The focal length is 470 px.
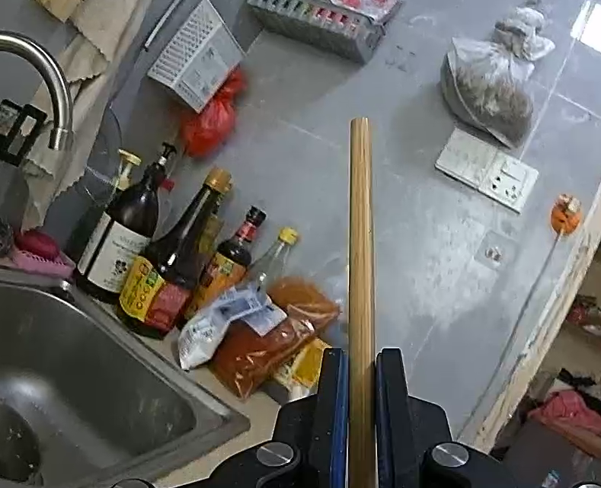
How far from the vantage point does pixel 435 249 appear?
30.02 inches

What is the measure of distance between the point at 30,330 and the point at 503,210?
76.0 cm

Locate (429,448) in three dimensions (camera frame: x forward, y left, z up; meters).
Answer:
(0.080, -0.024, -0.039)

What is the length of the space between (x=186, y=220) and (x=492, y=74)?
1.777 ft

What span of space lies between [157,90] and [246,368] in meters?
0.482

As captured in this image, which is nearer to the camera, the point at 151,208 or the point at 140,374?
the point at 140,374

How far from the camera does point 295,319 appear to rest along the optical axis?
68.7 centimetres

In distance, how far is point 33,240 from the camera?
24.04 inches

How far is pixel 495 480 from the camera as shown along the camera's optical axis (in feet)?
0.224

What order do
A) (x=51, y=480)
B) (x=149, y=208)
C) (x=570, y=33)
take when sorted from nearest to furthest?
(x=51, y=480)
(x=149, y=208)
(x=570, y=33)

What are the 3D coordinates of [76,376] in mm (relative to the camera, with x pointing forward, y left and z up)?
(570, 310, -178)

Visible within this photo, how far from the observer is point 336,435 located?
0.278ft

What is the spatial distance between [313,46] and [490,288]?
0.574 meters

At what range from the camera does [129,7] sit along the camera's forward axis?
554 millimetres

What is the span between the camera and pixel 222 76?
77.7 centimetres

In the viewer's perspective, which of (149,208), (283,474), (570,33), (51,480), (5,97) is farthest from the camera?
(570,33)

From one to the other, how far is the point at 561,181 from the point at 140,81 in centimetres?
74.0

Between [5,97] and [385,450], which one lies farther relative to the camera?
[5,97]

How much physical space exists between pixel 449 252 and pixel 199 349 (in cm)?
43.2

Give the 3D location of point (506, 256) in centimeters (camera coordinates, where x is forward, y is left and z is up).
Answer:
(73.3, -34.6, -2.1)

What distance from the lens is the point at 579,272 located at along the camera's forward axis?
70.9 centimetres

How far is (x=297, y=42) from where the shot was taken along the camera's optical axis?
896 mm

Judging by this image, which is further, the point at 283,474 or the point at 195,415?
the point at 195,415
